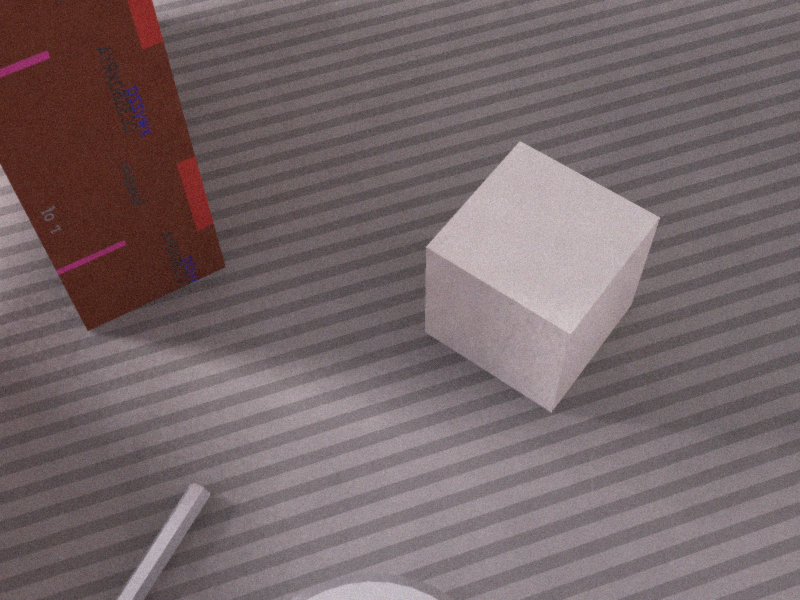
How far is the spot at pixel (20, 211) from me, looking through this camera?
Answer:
From the viewpoint of this photo, the spot at pixel (20, 211) is 45 cm away.
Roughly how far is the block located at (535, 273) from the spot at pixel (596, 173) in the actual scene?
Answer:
The estimated distance from the spot at pixel (596, 173) to the block located at (535, 273) is 11 cm.
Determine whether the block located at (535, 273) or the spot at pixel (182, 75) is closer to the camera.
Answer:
Comparing how far the block located at (535, 273) and the spot at pixel (182, 75) are from the camera, the nearer is the block located at (535, 273).
